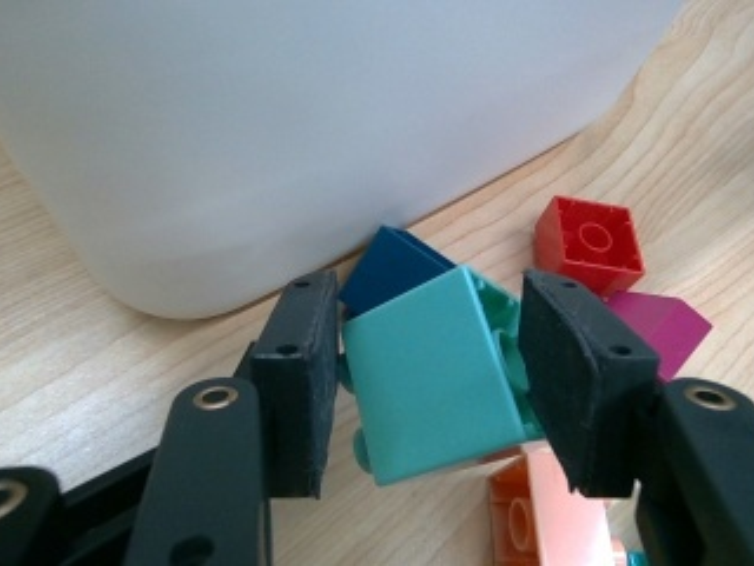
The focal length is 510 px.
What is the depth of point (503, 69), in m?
0.143
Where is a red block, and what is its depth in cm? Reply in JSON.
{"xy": [585, 232], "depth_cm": 19.5}
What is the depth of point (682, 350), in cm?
15.8
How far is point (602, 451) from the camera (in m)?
0.075
